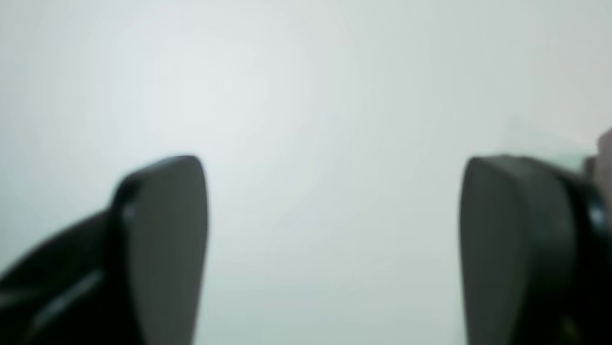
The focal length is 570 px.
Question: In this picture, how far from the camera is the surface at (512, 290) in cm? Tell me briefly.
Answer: The z-distance from the camera to the surface at (512, 290) is 8.0 cm.

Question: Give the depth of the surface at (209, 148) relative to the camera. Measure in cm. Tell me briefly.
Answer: In this image, the depth of the surface at (209, 148) is roughly 17.2 cm.

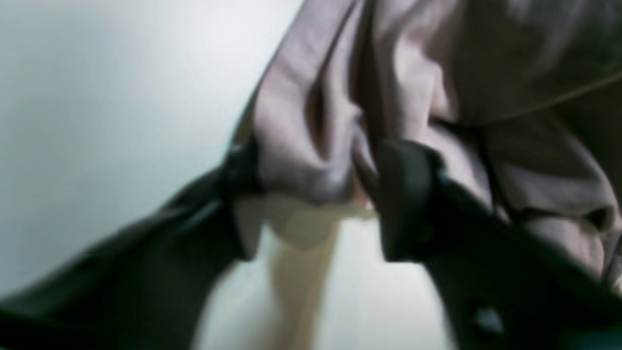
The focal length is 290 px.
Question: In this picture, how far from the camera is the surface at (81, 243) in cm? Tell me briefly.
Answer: The z-distance from the camera to the surface at (81, 243) is 9.2 cm.

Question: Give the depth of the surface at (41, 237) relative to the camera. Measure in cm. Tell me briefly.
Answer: In this image, the depth of the surface at (41, 237) is roughly 8.8 cm.

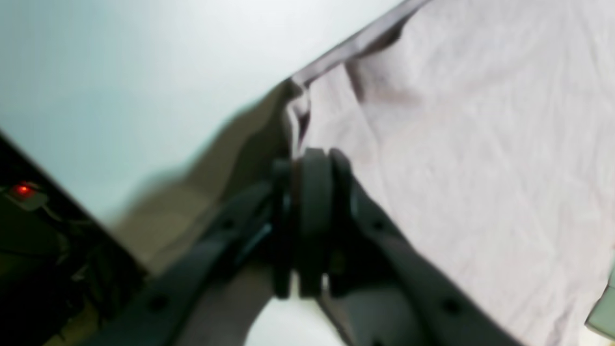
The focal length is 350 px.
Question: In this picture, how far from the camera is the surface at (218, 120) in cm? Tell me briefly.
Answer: The z-distance from the camera to the surface at (218, 120) is 11.0 cm.

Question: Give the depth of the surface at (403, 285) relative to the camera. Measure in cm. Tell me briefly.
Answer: In this image, the depth of the surface at (403, 285) is roughly 6.9 cm.

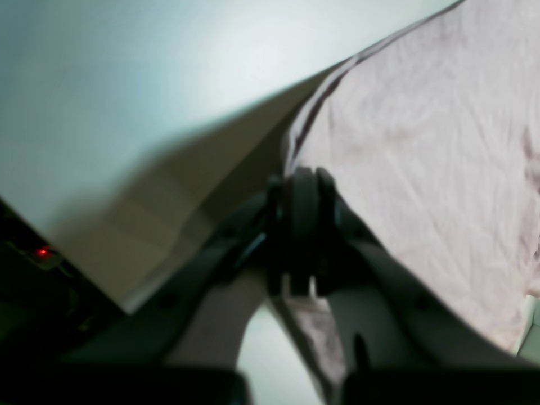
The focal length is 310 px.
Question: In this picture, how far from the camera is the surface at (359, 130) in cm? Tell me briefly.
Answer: The z-distance from the camera to the surface at (359, 130) is 16.6 cm.

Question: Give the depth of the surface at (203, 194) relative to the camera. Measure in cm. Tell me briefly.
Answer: In this image, the depth of the surface at (203, 194) is roughly 14.2 cm.

